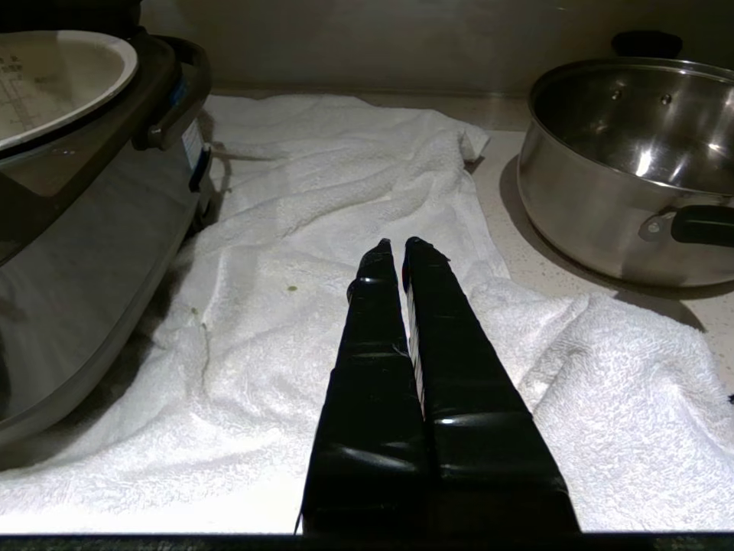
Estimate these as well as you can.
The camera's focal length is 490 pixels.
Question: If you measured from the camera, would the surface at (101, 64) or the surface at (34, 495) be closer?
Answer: The surface at (34, 495).

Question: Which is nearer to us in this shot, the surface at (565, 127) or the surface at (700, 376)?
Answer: The surface at (700, 376).

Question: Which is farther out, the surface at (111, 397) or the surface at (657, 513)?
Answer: The surface at (111, 397).

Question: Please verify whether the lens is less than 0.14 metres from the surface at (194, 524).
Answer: No.

